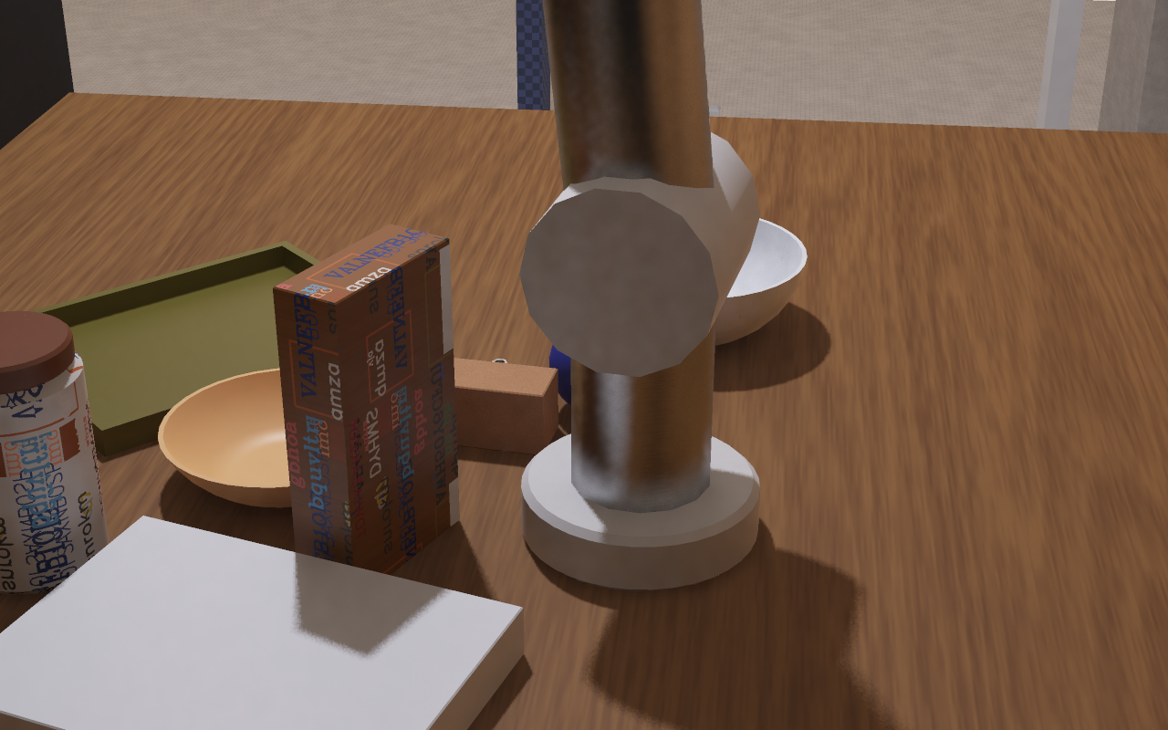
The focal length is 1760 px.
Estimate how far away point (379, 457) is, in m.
0.92
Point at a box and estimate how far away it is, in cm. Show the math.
Pixel: (505, 405)
Opposite edges: (499, 450), (508, 363)
Apparent size = √((508 - 499)² + (450 - 363)²) = 87 px
Real size ≈ 5.4 cm
Depth = focal length × real size / apparent size = 1760 × 5.4 / 87 = 109.2 cm
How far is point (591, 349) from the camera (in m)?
0.90
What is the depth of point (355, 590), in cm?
89.6
